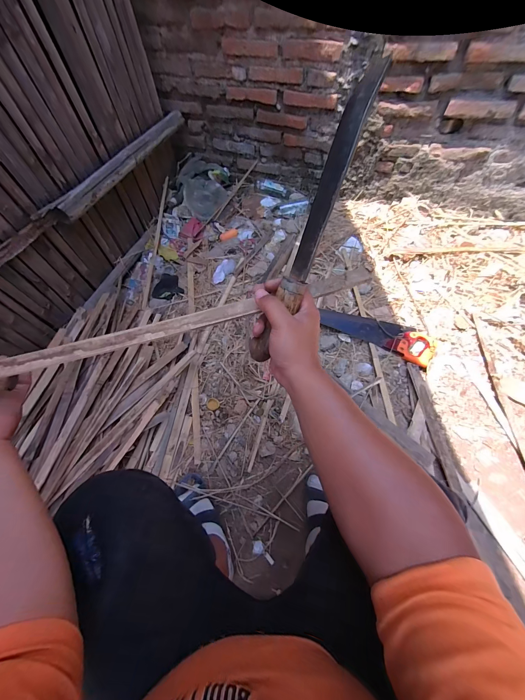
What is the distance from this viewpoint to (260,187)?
1313 mm

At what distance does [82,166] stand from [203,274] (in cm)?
49.0

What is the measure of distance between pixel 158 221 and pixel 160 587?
1.21m

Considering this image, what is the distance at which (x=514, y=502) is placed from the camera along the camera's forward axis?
2.361 ft

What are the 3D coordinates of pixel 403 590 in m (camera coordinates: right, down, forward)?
(0.119, 0.202, 0.235)

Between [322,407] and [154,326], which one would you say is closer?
[322,407]

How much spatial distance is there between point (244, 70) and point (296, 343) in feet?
4.12

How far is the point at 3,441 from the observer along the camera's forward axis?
0.34 m

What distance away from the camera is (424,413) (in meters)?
0.80

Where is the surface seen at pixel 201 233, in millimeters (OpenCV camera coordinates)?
(-266, -507, 1209)

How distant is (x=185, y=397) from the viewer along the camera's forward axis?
0.86 metres

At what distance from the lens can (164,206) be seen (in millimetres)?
1230

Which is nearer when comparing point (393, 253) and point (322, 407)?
point (322, 407)

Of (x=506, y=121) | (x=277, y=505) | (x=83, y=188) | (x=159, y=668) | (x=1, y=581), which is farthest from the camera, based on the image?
(x=506, y=121)

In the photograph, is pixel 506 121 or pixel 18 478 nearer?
pixel 18 478

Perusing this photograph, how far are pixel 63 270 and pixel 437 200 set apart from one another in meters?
1.48

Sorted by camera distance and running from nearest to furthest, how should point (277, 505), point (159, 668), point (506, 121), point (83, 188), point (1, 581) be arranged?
point (1, 581)
point (159, 668)
point (277, 505)
point (83, 188)
point (506, 121)

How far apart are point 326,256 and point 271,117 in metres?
0.61

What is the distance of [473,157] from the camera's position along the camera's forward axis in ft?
3.52

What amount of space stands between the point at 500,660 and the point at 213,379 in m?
0.81

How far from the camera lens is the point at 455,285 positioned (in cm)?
101.0

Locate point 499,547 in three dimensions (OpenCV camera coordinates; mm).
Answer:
(575, 480, 676)

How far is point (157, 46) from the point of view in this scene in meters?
1.06
